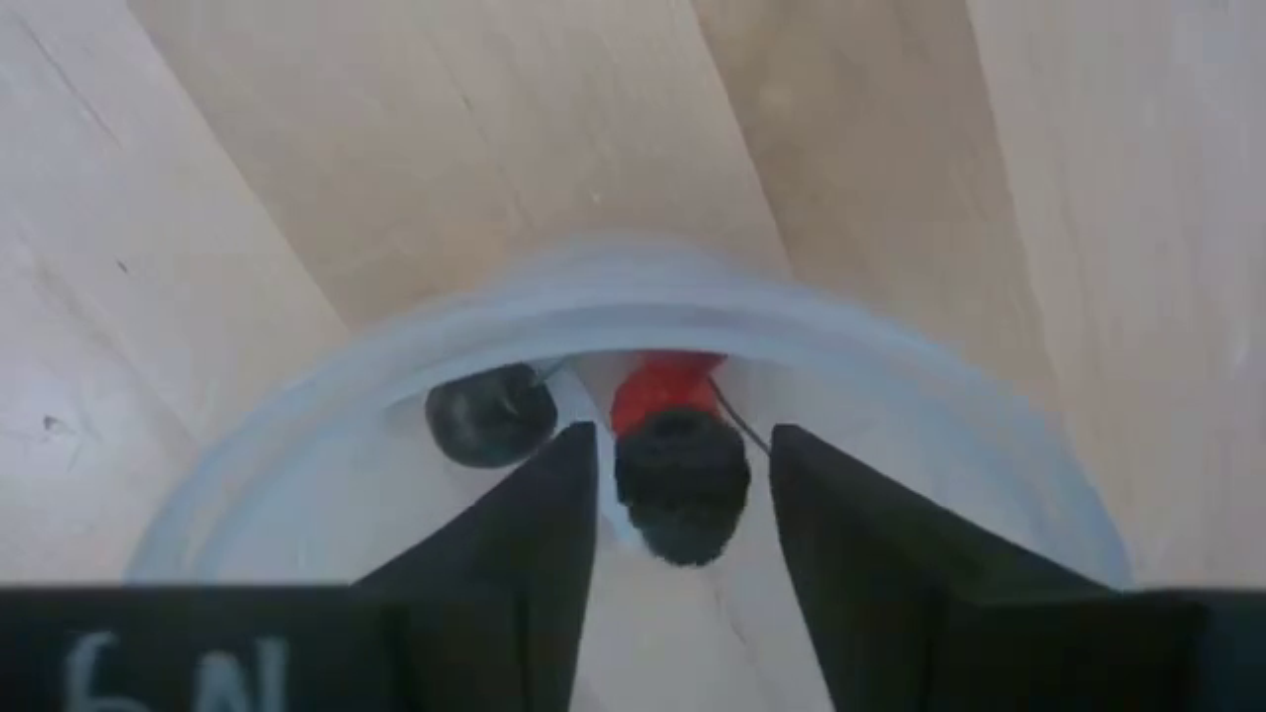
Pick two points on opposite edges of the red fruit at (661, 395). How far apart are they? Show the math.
Actual size ~ 2.1 cm
Edges: (614, 395), (713, 395)
Apparent size = 713 - 614 = 99 px
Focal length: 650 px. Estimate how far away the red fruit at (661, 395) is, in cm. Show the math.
Depth = focal length * actual size / apparent size = 650 * 2.1 / 99 = 13.8 cm
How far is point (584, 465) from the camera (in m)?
0.088
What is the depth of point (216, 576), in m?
0.159
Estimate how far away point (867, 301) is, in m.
0.141
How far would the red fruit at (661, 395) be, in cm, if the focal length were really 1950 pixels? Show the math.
Depth = focal length * actual size / apparent size = 1950 * 2.1 / 99 = 41.4 cm
